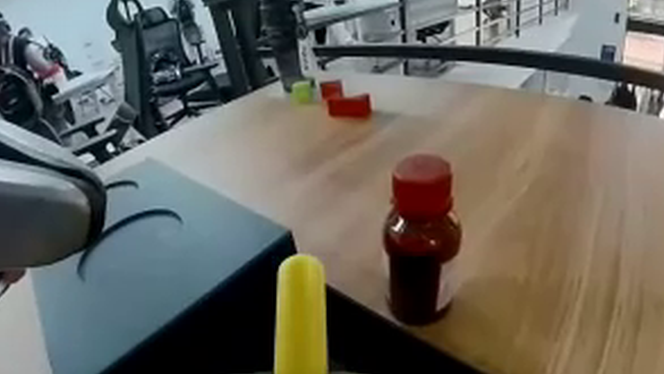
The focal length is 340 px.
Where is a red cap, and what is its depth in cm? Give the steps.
Pixel: (422, 177)
Endpoints: (393, 185), (452, 185)
Size in the image = 452 - 393 = 59 px
Real size ≈ 2.9 cm
Distance from the camera = focal length * real size / size in the image = 340 * 2.9 / 59 = 16.7 cm
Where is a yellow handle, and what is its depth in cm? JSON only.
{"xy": [302, 363], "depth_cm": 11.1}
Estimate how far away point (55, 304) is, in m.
0.18
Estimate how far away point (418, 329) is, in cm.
20.6
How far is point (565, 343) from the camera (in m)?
0.17
